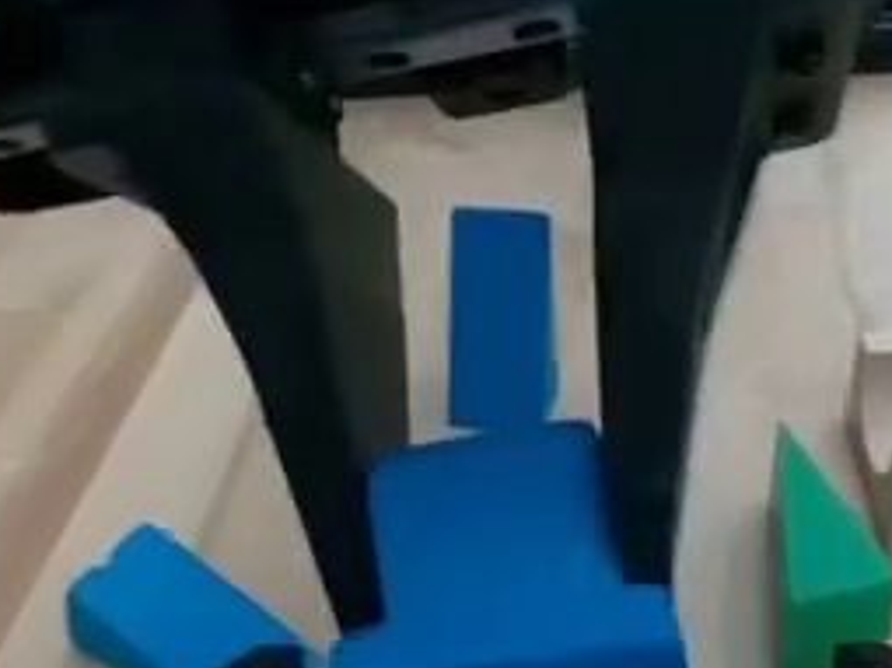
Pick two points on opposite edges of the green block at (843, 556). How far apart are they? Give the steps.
True size ≈ 2.3 cm
Edges: (778, 558), (886, 555)
Size in the image = sqrt((886 - 778)^2 + (558 - 555)^2) = 108 px
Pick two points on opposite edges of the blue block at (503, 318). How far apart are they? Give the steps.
True size ≈ 3.0 cm
Edges: (449, 318), (550, 318)
Size in the image = 550 - 449 = 101 px
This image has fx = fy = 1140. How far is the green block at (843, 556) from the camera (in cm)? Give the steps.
Depth = focal length * true size / size in the image = 1140 * 2.3 / 108 = 24.3 cm
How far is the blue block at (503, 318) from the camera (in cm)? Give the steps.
Depth = focal length * true size / size in the image = 1140 * 3.0 / 101 = 33.9 cm
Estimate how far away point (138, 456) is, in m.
0.35
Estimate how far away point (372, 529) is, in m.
0.14
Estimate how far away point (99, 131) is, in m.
0.14
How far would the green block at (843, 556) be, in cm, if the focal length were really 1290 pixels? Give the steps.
Depth = focal length * true size / size in the image = 1290 * 2.3 / 108 = 27.5 cm
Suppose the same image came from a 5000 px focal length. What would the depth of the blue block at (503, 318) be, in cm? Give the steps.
Depth = focal length * true size / size in the image = 5000 * 3.0 / 101 = 148.5 cm
